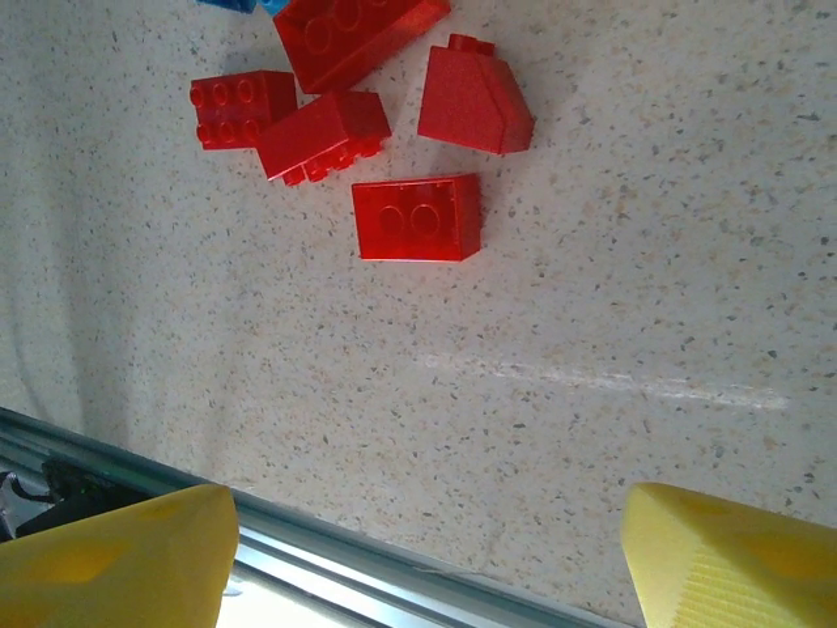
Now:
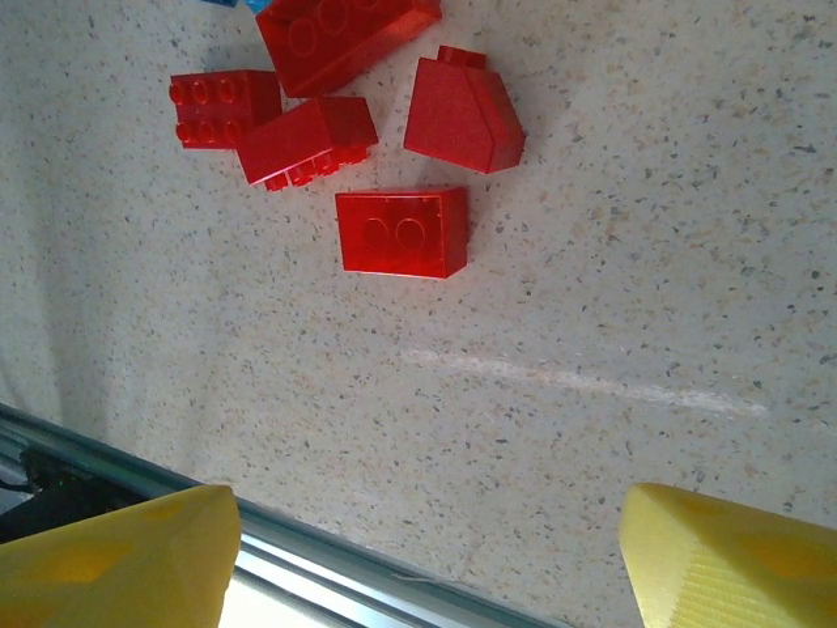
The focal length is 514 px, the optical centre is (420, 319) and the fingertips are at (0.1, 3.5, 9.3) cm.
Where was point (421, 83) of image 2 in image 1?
[433, 70]
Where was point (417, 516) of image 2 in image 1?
[437, 507]
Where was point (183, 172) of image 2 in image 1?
[202, 175]
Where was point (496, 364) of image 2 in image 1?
[512, 348]
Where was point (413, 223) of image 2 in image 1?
[427, 209]
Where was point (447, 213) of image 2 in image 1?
[461, 198]
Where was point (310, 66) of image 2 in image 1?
[325, 62]
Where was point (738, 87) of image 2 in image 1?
[739, 61]
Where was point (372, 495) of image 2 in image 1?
[391, 488]
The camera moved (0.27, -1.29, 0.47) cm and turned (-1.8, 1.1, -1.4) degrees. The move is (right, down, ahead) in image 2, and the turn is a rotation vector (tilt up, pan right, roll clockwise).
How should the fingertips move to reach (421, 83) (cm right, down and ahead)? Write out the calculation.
Same point in image 1: (433, 70)
Lens distortion: small
With the camera's turn undone = (433, 70) rotated by (1.8, -1.1, 1.4) degrees = (430, 50)
Disparity in y = 50 - 83 = -33 px
Pixels from centre = 50 - 319 = -269 px
Depth = (focal length × move down - pixels from centre × move ahead) / disparity = (514 × (-1.29) - (-269) × 0.47) / (-33) = (-663.06 - (-126.43)) / (-33) = -536.63 / (-33) = 16.3 cm
Right of the camera = (x - centre x) × depth / focal length = (421 - 420) × 16.3 / 514 = 0.0 cm
Down from the camera = (y - centre y) × depth / focal length = (83 - 319) × 16.3 / 514 = -7.5 cm
Offset = (right, down, depth) - fingertips = (0.0, -7.5, 16.3) - (0.1, 3.5, 9.3) = (-0.1, -11.0, 7.0) cm
Would closing now pinch that exact spot? no
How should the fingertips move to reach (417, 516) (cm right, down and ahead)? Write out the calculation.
Same point in image 1: (437, 507)
Lens distortion: small
With the camera's turn undone = (437, 507) rotated by (1.8, -1.1, 1.4) degrees = (423, 489)
Disparity in y = 489 - 516 = -27 px
Pixels from centre = 489 - 319 = 170 px
Depth = (focal length × move down - pixels from centre × move ahead) / disparity = (514 × (-1.29) - 170 × 0.47) / (-27) = (-663.06 - 79.9) / (-27) = -742.96 / (-27) = 27.5 cm
Right of the camera = (x - centre x) × depth / focal length = (417 - 420) × 27.5 / 514 = -0.2 cm
Down from the camera = (y - centre y) × depth / focal length = (516 - 319) × 27.5 / 514 = 10.5 cm
Offset = (right, down, depth) - fingertips = (-0.2, 10.5, 27.5) - (0.1, 3.5, 9.3) = (-0.3, 7.0, 18.2) cm
Would closing now pinch that exact spot? no
